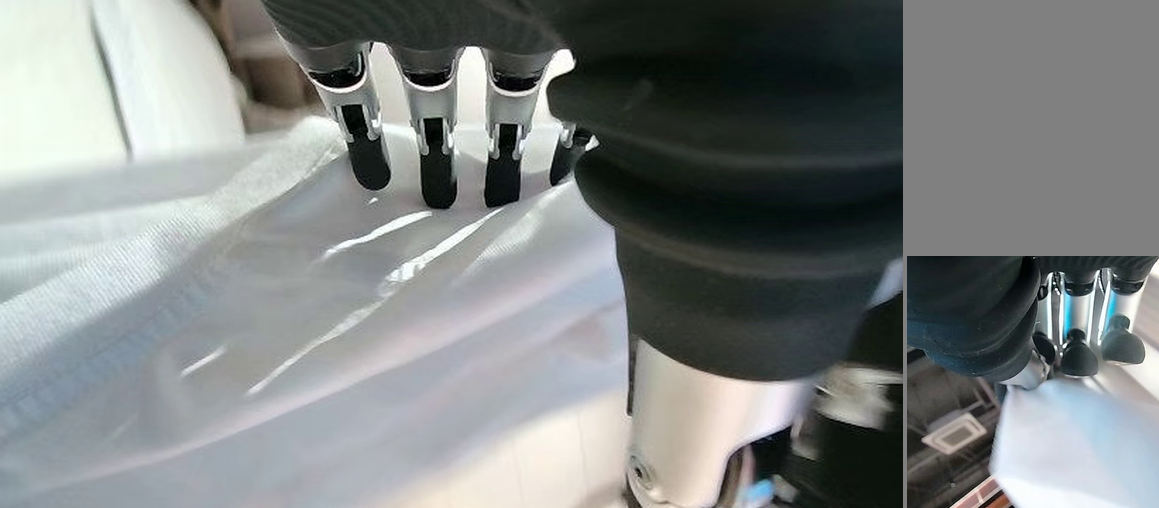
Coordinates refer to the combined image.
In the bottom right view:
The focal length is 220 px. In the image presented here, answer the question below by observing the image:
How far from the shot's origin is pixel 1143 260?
8.7 cm

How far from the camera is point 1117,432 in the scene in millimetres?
96

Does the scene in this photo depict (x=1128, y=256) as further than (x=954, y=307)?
Yes

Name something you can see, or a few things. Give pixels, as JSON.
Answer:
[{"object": "white cloth", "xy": [1139, 470]}]

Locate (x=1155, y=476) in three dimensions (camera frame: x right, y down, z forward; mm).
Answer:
(52, 40, 88)

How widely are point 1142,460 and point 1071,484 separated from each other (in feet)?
0.10

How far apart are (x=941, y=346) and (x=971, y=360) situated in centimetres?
1.2

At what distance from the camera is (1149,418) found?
0.319 feet

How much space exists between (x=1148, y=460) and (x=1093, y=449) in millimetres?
23

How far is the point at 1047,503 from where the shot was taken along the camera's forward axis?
0.09 m

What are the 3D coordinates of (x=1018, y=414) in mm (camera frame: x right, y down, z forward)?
(-7, 17, 109)

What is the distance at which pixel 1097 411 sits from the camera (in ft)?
0.34

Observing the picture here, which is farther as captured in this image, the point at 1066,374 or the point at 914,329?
the point at 1066,374

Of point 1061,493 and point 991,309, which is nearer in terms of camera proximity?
point 991,309

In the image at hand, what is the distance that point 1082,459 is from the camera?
9.3cm

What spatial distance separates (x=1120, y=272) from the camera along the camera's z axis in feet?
0.32

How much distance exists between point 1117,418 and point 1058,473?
0.04 m

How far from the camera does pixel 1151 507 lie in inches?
3.29
